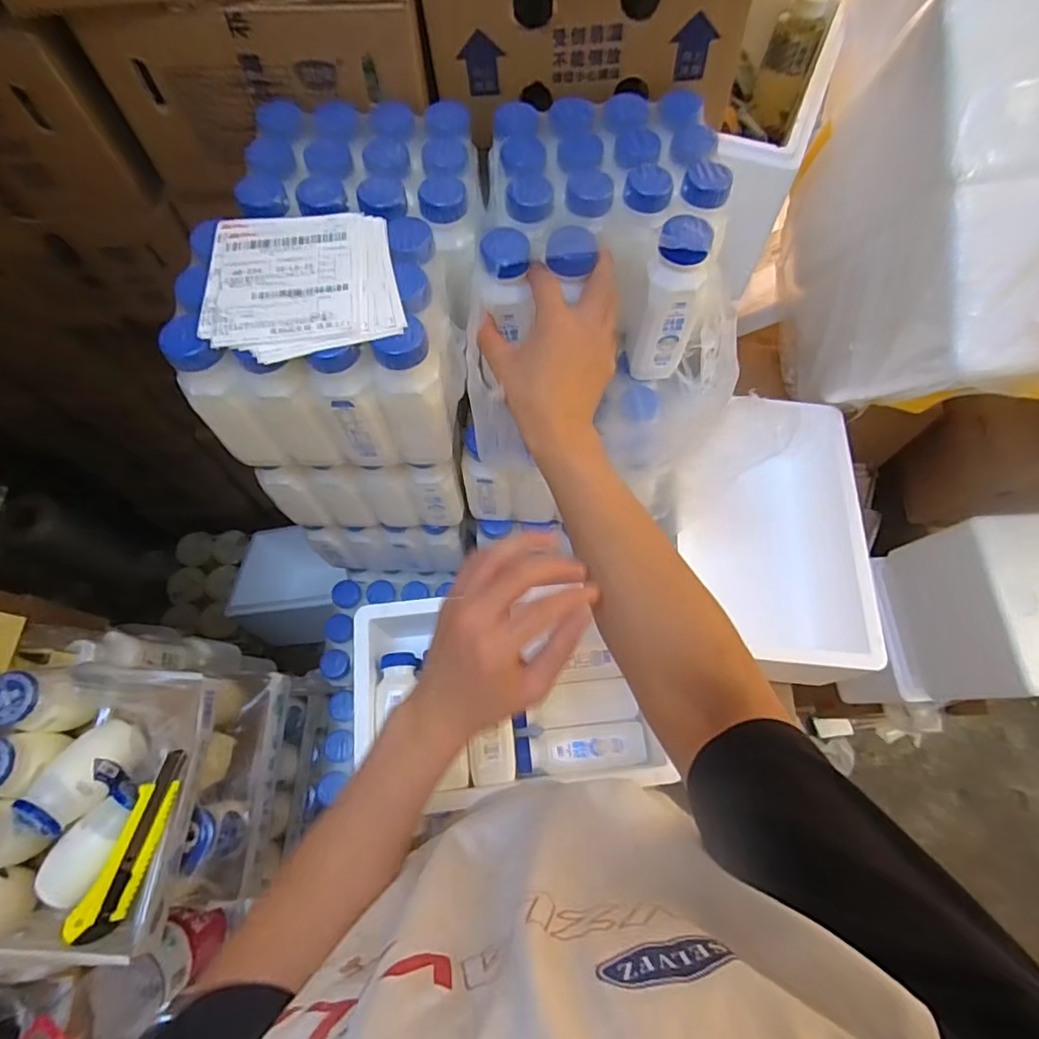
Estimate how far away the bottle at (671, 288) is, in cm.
48.9
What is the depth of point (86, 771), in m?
0.503
